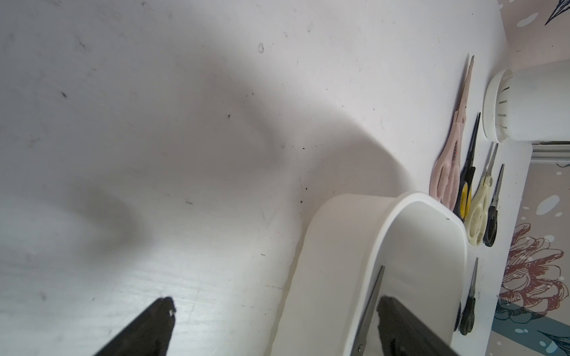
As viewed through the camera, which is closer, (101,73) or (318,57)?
(101,73)

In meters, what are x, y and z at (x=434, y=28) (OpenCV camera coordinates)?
(0.175, -0.164, 0.272)

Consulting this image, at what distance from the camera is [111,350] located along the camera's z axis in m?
0.06

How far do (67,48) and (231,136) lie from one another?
0.259ft

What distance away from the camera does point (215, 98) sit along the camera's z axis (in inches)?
5.08

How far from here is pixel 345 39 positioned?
0.19 metres

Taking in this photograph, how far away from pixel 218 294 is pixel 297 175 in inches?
3.65

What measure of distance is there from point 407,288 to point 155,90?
0.907 feet

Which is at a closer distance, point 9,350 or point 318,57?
point 9,350

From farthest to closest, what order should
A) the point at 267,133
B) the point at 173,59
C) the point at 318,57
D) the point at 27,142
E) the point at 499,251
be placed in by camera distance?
1. the point at 499,251
2. the point at 318,57
3. the point at 267,133
4. the point at 173,59
5. the point at 27,142

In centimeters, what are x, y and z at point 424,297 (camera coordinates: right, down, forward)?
(13.7, 11.1, 22.7)

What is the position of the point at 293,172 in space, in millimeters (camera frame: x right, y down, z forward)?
(6, -4, 168)

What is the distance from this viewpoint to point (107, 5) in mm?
97

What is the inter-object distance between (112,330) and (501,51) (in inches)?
25.36

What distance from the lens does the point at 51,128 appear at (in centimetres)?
9.0

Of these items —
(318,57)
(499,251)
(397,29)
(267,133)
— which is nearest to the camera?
(267,133)

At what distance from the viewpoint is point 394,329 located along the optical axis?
0.278 ft

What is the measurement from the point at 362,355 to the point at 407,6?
337 millimetres

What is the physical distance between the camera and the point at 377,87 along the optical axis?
0.22 m

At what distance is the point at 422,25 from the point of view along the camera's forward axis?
25.8cm

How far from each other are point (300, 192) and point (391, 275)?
16.1cm

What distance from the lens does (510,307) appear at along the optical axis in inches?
25.46

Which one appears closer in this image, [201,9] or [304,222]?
[201,9]
